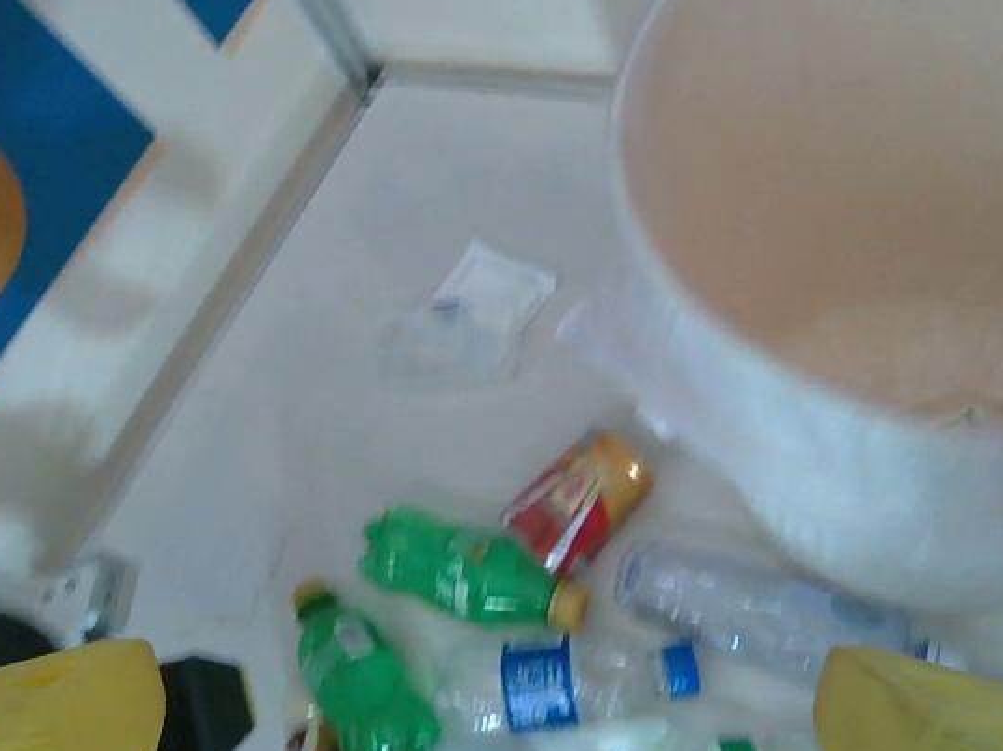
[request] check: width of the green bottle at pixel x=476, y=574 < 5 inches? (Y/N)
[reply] Y.
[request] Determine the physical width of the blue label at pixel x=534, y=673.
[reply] Maybe 1.5 inches.
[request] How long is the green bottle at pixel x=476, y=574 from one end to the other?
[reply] 6.2 inches.
